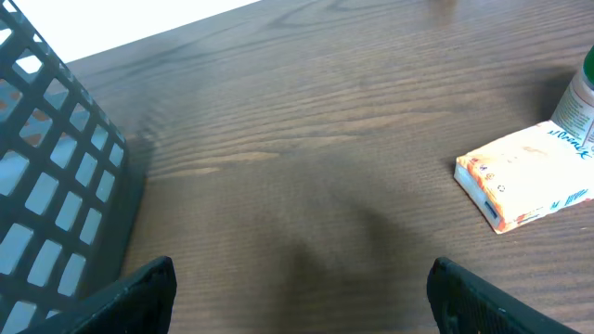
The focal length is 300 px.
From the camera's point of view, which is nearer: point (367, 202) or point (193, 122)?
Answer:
Point (367, 202)
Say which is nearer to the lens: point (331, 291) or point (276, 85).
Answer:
Point (331, 291)
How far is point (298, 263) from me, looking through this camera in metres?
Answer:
Approximately 0.222 m
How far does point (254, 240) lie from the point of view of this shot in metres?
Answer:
Approximately 0.243 m
